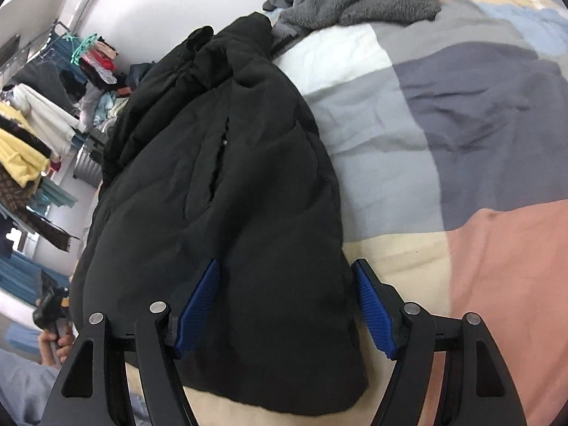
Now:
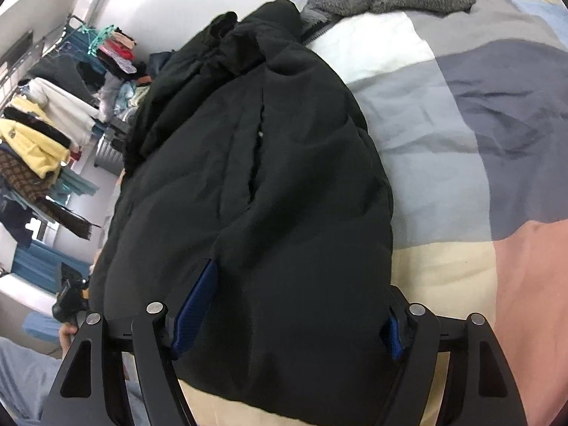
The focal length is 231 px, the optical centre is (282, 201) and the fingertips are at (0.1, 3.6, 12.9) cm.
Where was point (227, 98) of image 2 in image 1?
[198, 109]
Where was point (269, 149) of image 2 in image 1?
[229, 154]
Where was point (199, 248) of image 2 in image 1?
[167, 247]
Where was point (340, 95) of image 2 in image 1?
[291, 103]
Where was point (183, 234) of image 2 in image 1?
[154, 235]
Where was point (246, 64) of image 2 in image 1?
[217, 77]
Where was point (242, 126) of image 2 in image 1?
[209, 135]
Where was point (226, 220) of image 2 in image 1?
[190, 220]
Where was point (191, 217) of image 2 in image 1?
[161, 219]
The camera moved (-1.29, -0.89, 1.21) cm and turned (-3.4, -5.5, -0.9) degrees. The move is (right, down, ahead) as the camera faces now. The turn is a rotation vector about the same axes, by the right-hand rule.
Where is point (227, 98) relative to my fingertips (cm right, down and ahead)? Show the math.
Same point in image 1: (198, 109)
Lens distortion: too large to triangulate
Depth by eye ≈ 25.4 cm
Right of the camera ≈ -6.7 cm
Down from the camera ≈ -12.6 cm
From the fingertips = (right, down, depth) - fingertips = (-6.7, -12.6, 25.4) - (0.1, 3.6, 12.9) = (-6.8, -16.2, 12.5) cm
Between the fingers? no
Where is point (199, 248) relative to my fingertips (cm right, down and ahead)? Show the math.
Same point in image 1: (167, 247)
Lens distortion: too large to triangulate
Depth by eye ≈ 12.7 cm
Right of the camera ≈ -4.8 cm
Down from the camera ≈ 2.7 cm
From the fingertips = (right, down, depth) - fingertips = (-4.8, 2.7, 12.7) - (0.1, 3.6, 12.9) = (-4.9, -0.9, -0.2) cm
Between the fingers? maybe
